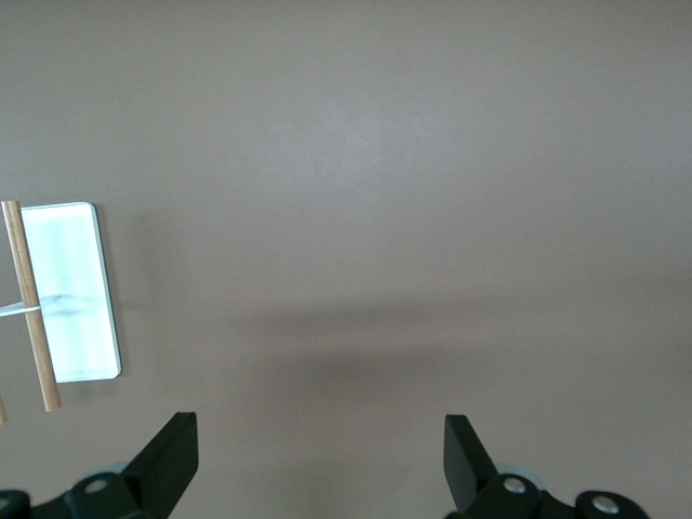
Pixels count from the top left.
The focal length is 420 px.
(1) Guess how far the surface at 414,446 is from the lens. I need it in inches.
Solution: Roughly 22.8 inches
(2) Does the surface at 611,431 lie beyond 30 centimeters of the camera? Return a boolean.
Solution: True
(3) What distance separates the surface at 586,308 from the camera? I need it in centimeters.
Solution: Roughly 54.7 centimeters
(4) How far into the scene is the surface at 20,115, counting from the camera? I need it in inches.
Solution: Roughly 21.3 inches
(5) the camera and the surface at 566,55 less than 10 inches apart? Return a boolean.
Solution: False
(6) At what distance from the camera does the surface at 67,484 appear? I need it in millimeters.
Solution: Roughly 606 millimeters
